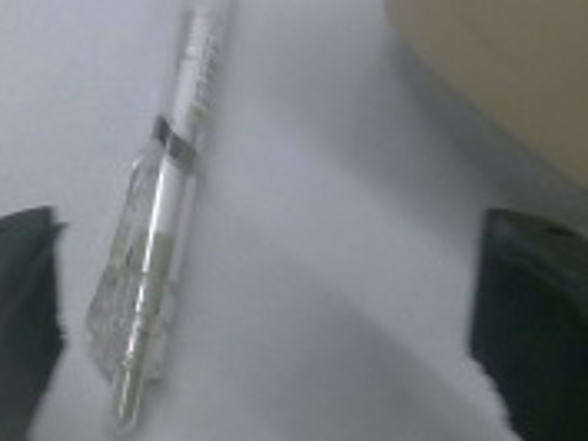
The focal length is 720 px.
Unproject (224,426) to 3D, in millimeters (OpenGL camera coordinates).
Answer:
(-13, -38, -132)

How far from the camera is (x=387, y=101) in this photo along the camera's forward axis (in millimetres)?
165

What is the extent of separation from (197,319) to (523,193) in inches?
2.79

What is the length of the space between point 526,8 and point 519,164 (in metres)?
0.04

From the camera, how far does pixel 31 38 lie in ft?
0.58

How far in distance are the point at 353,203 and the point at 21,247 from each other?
0.273 feet

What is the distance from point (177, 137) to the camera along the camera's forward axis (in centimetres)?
16.2

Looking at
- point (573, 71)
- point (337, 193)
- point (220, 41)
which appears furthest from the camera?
point (220, 41)

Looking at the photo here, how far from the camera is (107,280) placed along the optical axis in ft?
0.48

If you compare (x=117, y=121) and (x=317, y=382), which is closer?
(x=317, y=382)

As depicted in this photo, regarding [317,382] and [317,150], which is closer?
[317,382]

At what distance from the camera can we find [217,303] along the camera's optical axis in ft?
0.47

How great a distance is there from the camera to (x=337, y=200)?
6.05 inches

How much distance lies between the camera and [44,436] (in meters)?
0.13

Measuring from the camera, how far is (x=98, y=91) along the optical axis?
16.9 cm

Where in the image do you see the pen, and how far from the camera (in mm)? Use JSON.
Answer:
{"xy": [171, 170], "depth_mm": 158}

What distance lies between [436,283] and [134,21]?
9.8cm

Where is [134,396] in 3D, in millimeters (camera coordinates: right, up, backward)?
(-30, -33, -135)
